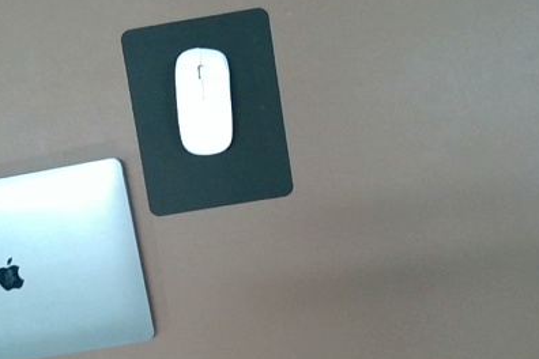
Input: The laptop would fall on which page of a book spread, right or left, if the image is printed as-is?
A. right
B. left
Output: B
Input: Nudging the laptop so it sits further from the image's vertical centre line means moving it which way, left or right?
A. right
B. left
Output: B
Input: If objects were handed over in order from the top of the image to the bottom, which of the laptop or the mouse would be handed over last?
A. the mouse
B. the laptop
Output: B
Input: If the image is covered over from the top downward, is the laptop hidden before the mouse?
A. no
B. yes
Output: A
